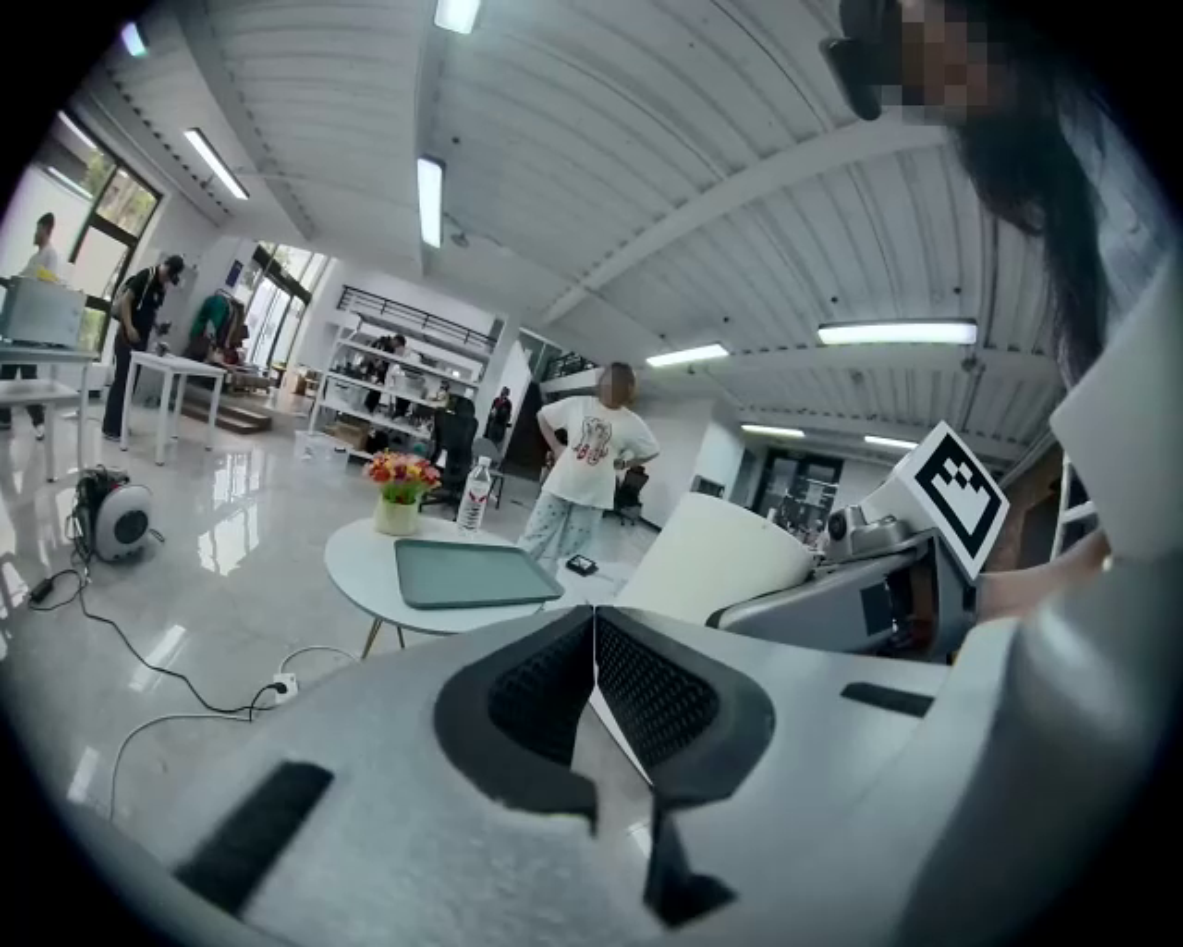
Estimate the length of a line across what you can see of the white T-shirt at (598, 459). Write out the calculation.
Real size ≈ 60.9 cm
Edge pixels: (598, 402), (598, 507)
Size in pixels = 507 − 402 = 105 px
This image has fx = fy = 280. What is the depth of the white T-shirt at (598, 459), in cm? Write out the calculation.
Distance = focal length × real size / size in pixels = 280 × 60.9 / 105 = 162.4 cm
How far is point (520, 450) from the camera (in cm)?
551.6
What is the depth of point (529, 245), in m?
2.389
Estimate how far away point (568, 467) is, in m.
1.572
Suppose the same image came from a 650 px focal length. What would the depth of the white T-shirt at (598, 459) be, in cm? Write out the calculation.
Distance = focal length × real size / size in pixels = 650 × 60.9 / 105 = 377.0 cm
